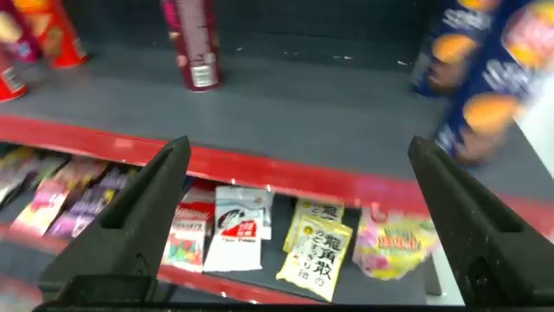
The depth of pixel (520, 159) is 13.4 in.
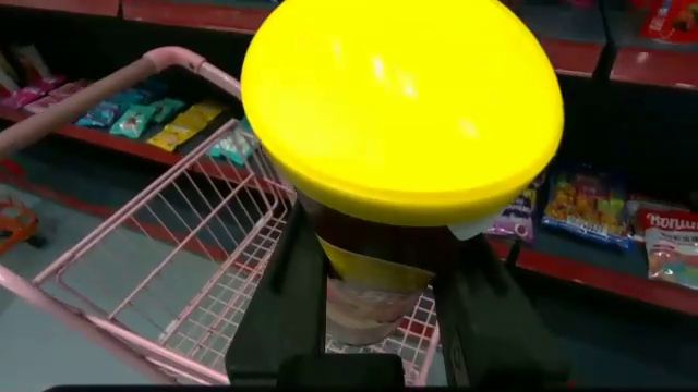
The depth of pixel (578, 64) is 18.1 in.
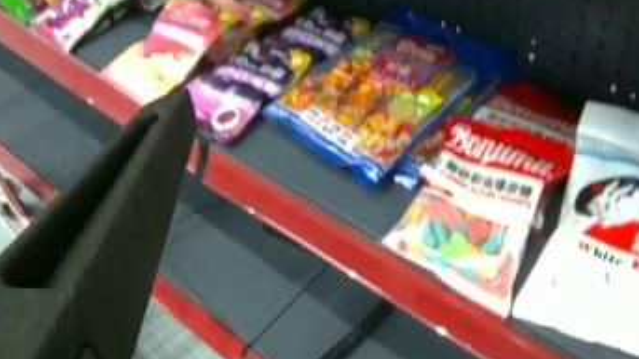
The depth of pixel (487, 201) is 21.1 in.
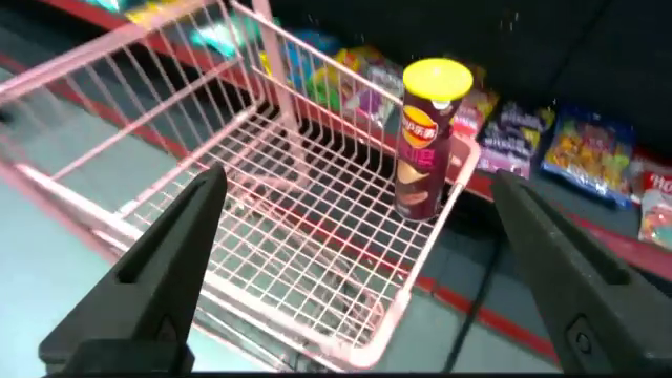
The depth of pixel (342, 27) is 35.3 in.
